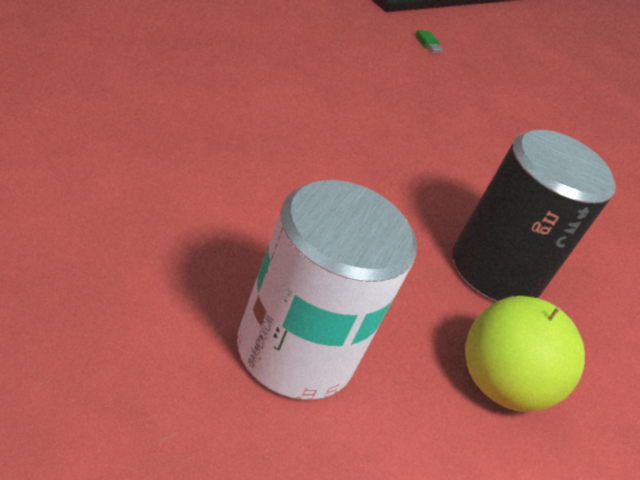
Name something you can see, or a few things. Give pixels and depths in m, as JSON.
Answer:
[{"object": "can", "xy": [532, 215], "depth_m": 0.495}]

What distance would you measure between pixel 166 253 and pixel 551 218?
0.25 metres

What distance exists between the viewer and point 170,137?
1.890 feet

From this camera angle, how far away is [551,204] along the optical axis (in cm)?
48.5

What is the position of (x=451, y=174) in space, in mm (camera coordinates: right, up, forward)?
(114, 57, 655)

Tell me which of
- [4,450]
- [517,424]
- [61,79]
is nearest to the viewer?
[4,450]

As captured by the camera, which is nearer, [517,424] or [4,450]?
[4,450]

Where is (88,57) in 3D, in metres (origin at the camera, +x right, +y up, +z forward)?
(-0.190, 0.150, 0.620)

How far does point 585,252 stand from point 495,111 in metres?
0.20

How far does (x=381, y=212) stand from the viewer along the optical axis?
15.84 inches

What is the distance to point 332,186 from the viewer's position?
406 millimetres

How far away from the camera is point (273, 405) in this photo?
42.8 cm

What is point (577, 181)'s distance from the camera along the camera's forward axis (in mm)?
488

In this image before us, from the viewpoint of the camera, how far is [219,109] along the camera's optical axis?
622 mm

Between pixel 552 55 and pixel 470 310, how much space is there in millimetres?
496

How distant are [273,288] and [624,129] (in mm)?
576

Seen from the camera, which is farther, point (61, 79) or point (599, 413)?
point (61, 79)

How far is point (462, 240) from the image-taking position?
0.55 m
